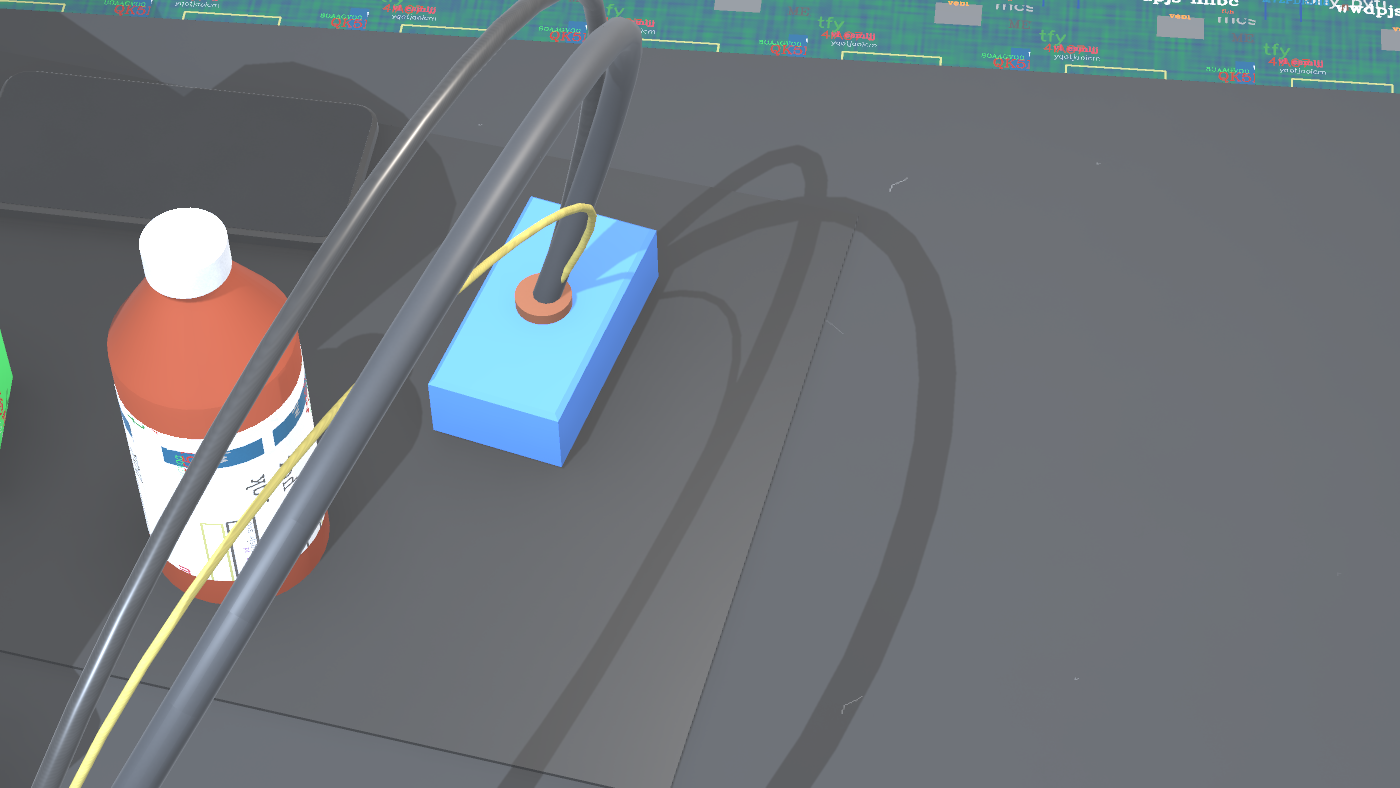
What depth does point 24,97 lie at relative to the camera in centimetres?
146.0

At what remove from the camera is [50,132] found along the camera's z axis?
4.748 feet

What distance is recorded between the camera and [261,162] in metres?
1.44

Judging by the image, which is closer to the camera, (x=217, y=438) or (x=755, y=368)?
(x=217, y=438)

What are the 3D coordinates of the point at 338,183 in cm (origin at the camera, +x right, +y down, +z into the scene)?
(-14.6, -8.5, 142.7)

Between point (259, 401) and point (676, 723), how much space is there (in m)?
0.19

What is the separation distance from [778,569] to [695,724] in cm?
7.5

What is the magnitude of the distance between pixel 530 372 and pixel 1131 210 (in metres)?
0.26

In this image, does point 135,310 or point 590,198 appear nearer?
point 135,310

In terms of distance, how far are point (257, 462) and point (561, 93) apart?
276 millimetres

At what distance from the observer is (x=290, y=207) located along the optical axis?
4.655ft

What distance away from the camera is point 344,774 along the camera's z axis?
4.133ft

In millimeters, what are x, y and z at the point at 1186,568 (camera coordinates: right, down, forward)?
(181, 65, 1310)

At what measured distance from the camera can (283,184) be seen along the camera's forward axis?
1427mm

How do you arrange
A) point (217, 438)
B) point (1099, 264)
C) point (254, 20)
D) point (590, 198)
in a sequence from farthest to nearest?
point (254, 20) > point (1099, 264) > point (590, 198) > point (217, 438)

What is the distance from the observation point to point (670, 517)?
4.356 feet

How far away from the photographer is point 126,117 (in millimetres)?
1452
